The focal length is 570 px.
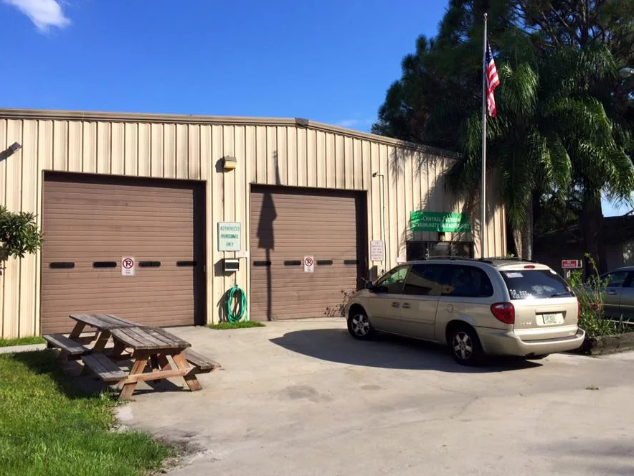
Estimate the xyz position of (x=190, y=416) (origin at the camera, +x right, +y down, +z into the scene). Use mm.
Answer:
(-1413, 1995, 6401)

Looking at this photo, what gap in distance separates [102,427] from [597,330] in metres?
8.77

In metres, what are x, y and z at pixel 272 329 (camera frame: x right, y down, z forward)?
(-1.01, 2.08, 13.03)

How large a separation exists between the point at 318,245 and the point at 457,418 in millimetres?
9480

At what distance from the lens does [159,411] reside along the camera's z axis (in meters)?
6.58

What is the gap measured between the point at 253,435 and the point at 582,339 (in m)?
5.64

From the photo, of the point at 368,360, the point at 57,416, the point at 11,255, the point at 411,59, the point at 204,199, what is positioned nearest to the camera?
the point at 57,416

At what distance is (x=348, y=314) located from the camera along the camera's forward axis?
460 inches

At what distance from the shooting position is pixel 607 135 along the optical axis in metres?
16.7

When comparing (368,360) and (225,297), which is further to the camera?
(225,297)

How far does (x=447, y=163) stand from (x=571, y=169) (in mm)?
3723

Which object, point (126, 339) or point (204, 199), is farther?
point (204, 199)

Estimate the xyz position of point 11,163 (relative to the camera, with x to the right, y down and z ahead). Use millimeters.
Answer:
(-6207, -1515, 11635)

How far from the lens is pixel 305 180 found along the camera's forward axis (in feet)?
49.2

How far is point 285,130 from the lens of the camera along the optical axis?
14.8m

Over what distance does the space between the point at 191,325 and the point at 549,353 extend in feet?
27.0

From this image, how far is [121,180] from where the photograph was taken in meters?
12.9

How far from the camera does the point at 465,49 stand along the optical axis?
806 inches

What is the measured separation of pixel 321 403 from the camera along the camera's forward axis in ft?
22.8

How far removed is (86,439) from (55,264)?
25.9ft

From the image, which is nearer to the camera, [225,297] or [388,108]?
[225,297]

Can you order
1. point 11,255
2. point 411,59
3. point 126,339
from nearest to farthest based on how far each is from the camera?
1. point 126,339
2. point 11,255
3. point 411,59

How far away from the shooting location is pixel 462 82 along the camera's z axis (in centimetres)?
2219
